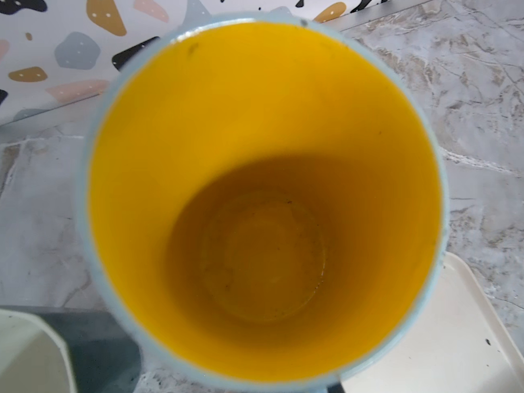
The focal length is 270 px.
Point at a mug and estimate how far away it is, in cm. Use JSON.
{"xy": [276, 102], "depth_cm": 8.6}
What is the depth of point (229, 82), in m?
0.078
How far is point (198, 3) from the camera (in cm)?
27.1
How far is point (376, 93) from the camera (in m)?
0.074
